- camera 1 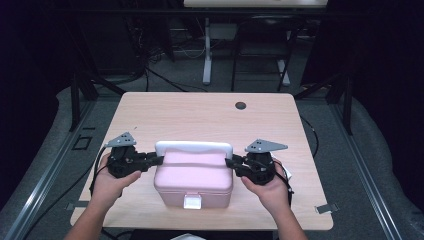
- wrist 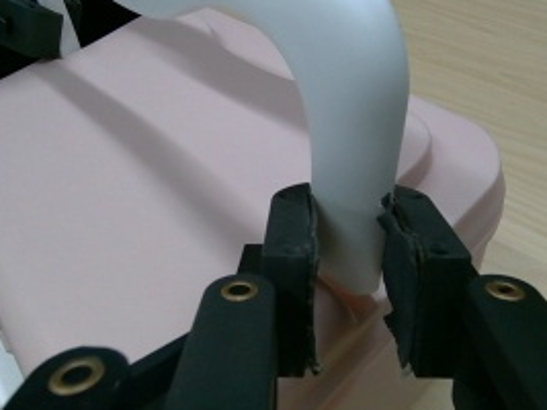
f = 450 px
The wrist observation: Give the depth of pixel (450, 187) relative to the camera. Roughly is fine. 16 cm.
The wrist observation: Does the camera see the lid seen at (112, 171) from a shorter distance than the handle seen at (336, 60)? No.
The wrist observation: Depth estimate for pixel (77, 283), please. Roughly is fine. 12 cm.
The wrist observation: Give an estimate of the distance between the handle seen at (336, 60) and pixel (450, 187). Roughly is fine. 9 cm.
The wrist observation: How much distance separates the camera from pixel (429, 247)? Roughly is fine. 7 cm.
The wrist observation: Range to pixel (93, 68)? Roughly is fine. 21 cm.
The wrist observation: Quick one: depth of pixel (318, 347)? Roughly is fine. 10 cm.
